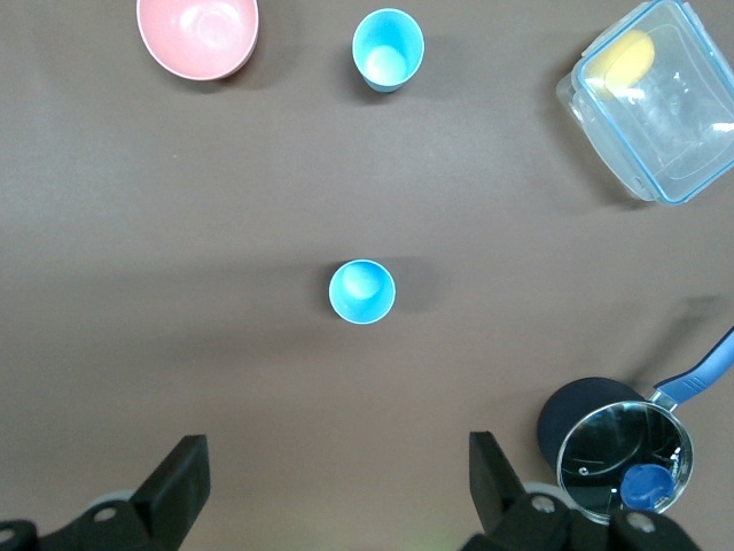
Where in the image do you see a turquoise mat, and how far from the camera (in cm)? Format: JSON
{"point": null, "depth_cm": null}
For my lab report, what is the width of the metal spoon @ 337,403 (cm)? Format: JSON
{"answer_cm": null}
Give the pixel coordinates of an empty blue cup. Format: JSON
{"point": [364, 292]}
